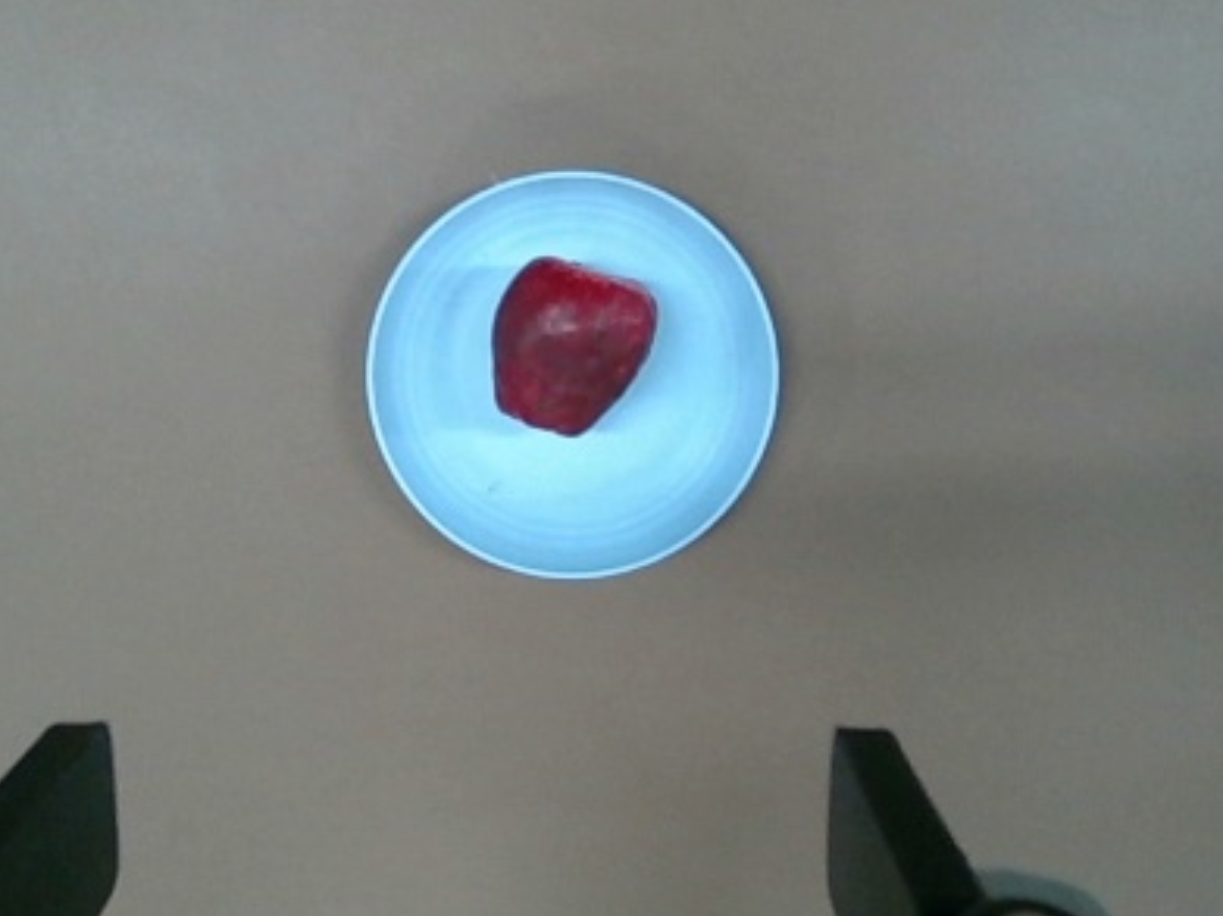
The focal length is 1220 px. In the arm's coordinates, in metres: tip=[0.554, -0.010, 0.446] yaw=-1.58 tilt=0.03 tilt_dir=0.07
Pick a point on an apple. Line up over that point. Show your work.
Apple: pixel (573, 342)
Going straight down, the gripper lands at: (529, 427)
Error right in the image ≈ 0.022 m
Error up in the image ≈ 0.040 m
Image right, in the arm's axes = (cos(yaw), sin(yaw)) = (cos(-1.58), sin(-1.58)) = (-0.009, -1.000)
Image up, in the arm's axes = (-sin(yaw), cos(yaw)) = (1.000, -0.009)
Move = error right × image right + error up × image up = 0.022 × (-0.009, -1.000) + 0.040 × (1.000, -0.009) = (0.040, -0.022) m
Goal = tip + move = (0.554, -0.010) + (0.040, -0.022) = (0.594, -0.032) m
Length of the move = √(0.040² + (-0.022)²) = 0.046 m
Lined up before the move (within 0.02 m)? 0.046 ≥ 0.02, so no
